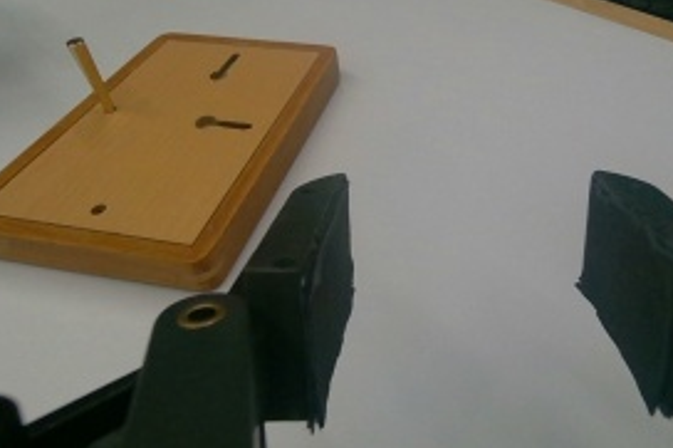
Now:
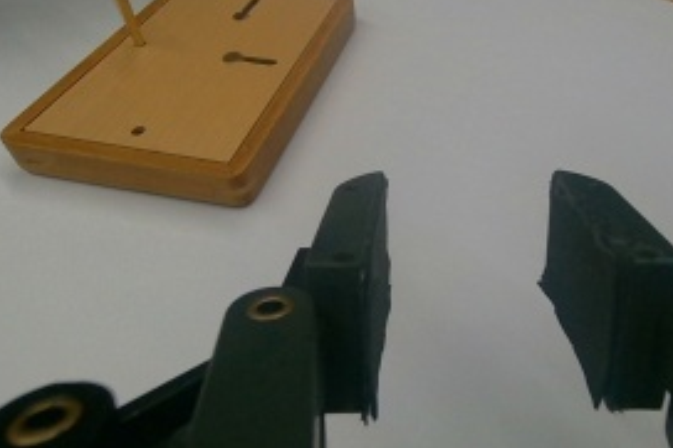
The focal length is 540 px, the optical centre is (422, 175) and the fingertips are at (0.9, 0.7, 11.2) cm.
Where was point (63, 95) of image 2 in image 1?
[21, 171]
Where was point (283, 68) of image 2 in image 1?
[258, 132]
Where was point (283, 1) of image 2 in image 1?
[263, 57]
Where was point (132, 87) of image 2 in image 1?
[96, 160]
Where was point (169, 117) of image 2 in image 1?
[133, 193]
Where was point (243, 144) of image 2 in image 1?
[209, 222]
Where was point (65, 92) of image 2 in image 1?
[24, 168]
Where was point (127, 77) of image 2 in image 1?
[92, 149]
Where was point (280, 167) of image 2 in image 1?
[251, 244]
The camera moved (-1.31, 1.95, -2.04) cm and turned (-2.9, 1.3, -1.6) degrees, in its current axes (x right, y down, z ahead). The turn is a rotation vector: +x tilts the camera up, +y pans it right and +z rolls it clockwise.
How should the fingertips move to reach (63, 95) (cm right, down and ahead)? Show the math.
In image 1: (21, 171)
Lens distortion: small
Corrected for the turn = (21, 171) rotated by (2.9, -1.3, 1.6) degrees = (1, 132)
Disparity in x = 1 - 63 = -62 px
Pixels from centre = 1 - 422 = -421 px
Depth = (focal length * move right - pixels from centre * move ahead) / disparity = (540 * (-1.31) - (-421) * (-2.04)) / (-62) = (-707.4 - 858.84) / (-62) = -1566.24 / (-62) = 25.3 cm
Right of the camera ≈ -17.0 cm
Down from the camera ≈ -3.8 cm
From the fingertips = (right, down, depth) - fingertips = (-17.0, -3.8, 25.3) - (0.9, 0.7, 11.2) = (-17.9, -4.5, 14.1) cm
Between the fingers? no
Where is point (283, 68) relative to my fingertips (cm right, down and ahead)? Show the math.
In image 1: (258, 132)
Lens distortion: small
Corrected for the turn = (258, 132) rotated by (2.9, -1.3, 1.6) degrees = (245, 99)
Disparity in x = 245 - 283 = -38 px
Pixels from centre = 245 - 422 = -177 px
Depth = (focal length * move right - pixels from centre * move ahead) / disparity = (540 * (-1.31) - (-177) * (-2.04)) / (-38) = (-707.4 - 361.08) / (-38) = -1068.48 / (-38) = 28.1 cm
Right of the camera = (x - centre x) * depth / focal length = (283 - 422) * 28.1 / 540 = -7.2 cm
Down from the camera = (y - centre y) * depth / focal length = (68 - 175) * 28.1 / 540 = -5.6 cm
From the fingertips = (right, down, depth) - fingertips = (-7.2, -5.6, 28.1) - (0.9, 0.7, 11.2) = (-8.1, -6.3, 16.9) cm
Between the fingers? no
